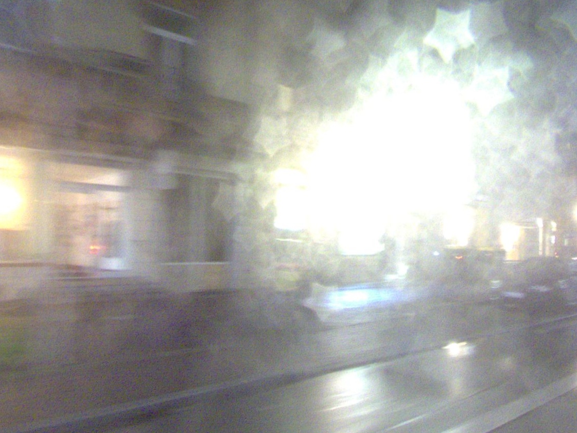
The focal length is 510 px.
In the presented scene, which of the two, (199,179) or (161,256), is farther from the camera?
(199,179)

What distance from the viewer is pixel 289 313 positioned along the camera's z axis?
403 inches

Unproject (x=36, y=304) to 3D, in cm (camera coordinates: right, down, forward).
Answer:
(-495, 165, 967)

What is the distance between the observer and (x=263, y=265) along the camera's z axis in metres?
14.8

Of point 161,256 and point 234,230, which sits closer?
point 161,256

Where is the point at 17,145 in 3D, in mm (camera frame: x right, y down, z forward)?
(-5693, -1424, 10505)

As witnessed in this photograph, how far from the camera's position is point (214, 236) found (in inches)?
550

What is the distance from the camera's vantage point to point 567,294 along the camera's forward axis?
13.4 meters

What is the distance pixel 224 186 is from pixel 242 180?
530mm

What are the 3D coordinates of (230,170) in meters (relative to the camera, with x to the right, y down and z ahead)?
(-1.64, -1.22, 14.20)

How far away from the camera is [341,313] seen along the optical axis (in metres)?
10.6

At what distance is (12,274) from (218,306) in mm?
4336

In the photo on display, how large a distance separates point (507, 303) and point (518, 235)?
565 inches

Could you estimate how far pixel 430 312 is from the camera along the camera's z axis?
11.6m

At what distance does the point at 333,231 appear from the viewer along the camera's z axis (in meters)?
16.7

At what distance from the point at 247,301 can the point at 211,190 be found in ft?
12.2

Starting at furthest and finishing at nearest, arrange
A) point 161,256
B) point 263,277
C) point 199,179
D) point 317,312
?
point 263,277
point 199,179
point 161,256
point 317,312

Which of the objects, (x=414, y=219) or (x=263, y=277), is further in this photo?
(x=414, y=219)

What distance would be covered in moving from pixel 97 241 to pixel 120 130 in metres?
2.80

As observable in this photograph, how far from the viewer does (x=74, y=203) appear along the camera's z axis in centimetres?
1653

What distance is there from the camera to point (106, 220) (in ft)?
47.6

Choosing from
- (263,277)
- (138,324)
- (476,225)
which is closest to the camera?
(138,324)

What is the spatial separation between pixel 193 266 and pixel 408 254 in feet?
29.9
